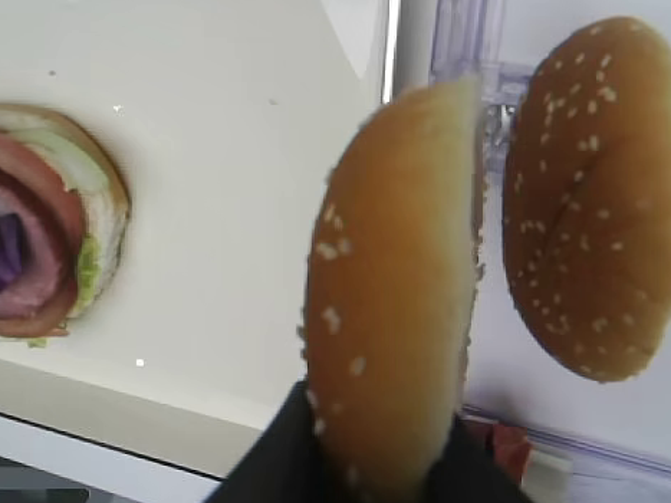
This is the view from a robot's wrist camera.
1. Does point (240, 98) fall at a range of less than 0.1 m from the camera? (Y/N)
N.
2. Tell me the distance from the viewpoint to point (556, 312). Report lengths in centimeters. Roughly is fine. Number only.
16
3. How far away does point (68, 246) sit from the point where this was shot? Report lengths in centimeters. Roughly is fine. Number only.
27
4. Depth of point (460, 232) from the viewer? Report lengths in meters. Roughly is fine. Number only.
0.09
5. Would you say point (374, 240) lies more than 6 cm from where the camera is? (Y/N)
Y.
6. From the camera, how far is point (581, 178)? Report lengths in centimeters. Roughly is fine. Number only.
15
